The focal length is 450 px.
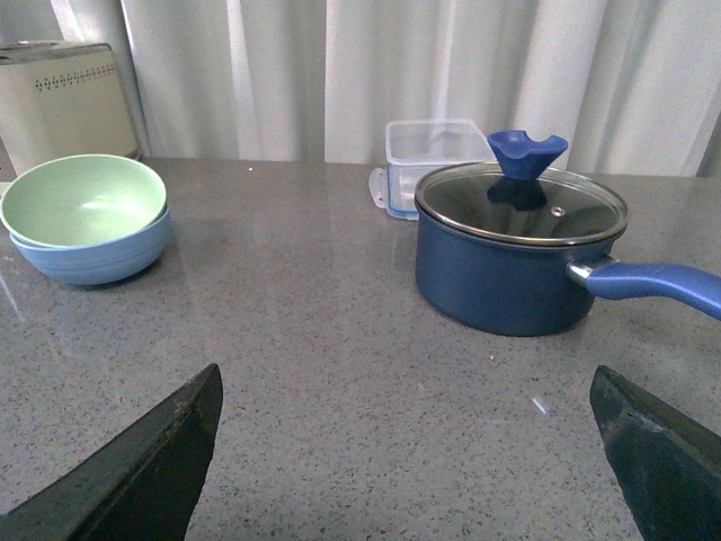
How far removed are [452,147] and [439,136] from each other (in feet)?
0.086

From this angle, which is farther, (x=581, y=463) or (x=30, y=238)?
(x=30, y=238)

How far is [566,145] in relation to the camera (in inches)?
13.47

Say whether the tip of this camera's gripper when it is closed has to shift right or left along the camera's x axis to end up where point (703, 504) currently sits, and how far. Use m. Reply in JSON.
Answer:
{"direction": "right", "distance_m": 0.047}

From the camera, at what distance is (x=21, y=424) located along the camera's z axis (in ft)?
0.939

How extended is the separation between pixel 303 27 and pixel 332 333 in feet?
1.755

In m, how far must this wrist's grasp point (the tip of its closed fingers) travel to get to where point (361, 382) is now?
0.224

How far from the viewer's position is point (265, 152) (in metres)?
0.767

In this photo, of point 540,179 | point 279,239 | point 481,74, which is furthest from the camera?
point 481,74

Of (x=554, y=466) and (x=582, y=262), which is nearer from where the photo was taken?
(x=554, y=466)

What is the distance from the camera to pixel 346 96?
0.701 metres

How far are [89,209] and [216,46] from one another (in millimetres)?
377

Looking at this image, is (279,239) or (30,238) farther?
(279,239)

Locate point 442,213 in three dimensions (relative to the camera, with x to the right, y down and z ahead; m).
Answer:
(0.062, -0.048, 0.345)

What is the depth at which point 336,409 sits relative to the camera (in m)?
0.296

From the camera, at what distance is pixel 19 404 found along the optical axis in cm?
30.1

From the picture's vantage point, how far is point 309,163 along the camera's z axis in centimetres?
75.0

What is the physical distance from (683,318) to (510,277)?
0.180m

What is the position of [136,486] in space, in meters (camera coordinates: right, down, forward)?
(-0.034, 0.032, 0.068)

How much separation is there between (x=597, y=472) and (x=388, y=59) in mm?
621

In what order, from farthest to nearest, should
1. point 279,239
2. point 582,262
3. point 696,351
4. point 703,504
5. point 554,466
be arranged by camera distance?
1. point 279,239
2. point 696,351
3. point 582,262
4. point 554,466
5. point 703,504

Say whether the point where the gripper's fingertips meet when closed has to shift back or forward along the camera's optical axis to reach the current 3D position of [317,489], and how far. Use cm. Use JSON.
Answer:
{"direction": "forward", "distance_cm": 14.7}

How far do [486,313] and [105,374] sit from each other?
0.290 m

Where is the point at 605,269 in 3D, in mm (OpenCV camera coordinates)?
(165, -4, 301)

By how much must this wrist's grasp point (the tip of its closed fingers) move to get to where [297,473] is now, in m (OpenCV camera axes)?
(-0.044, 0.091, 0.156)

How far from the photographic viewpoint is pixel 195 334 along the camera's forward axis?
14.35 inches

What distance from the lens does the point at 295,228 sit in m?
0.536
